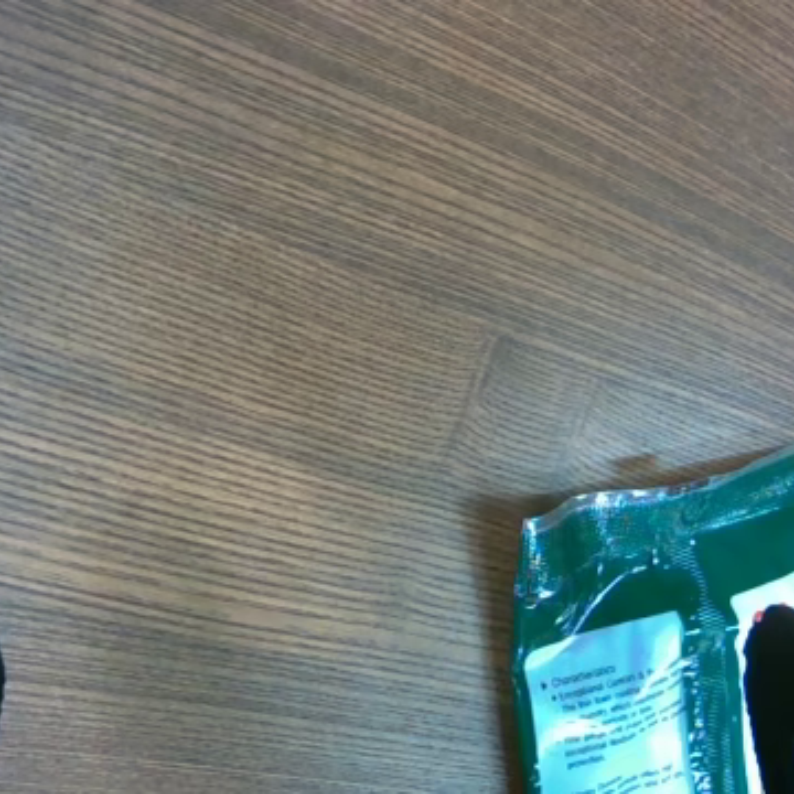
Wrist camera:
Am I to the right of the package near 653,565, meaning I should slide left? no
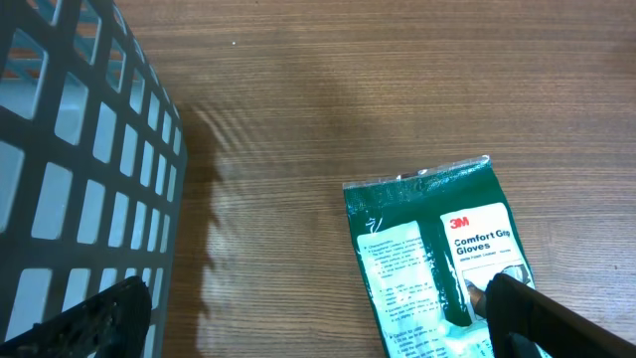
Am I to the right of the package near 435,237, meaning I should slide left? no
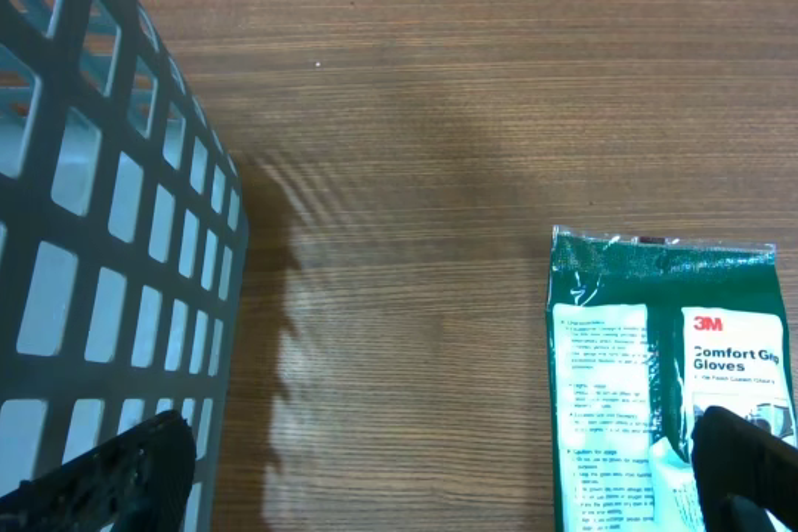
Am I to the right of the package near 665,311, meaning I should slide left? no
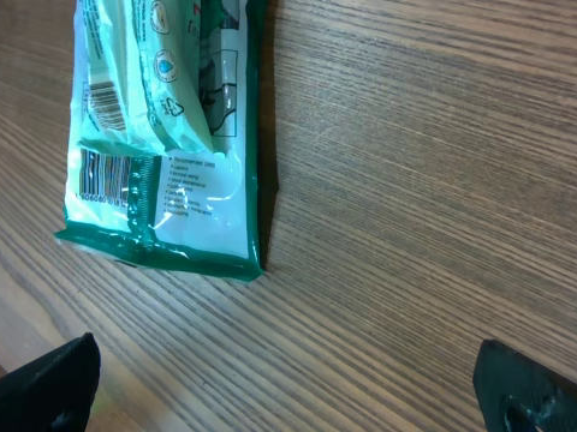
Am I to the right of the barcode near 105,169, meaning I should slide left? yes
